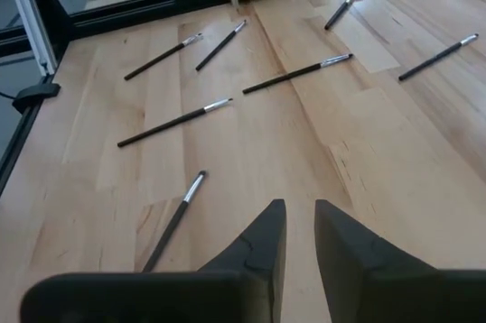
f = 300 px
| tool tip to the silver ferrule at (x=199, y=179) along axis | 16 centimetres |
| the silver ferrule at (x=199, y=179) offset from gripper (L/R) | 8 centimetres left |
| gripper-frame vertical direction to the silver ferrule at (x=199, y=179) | down |
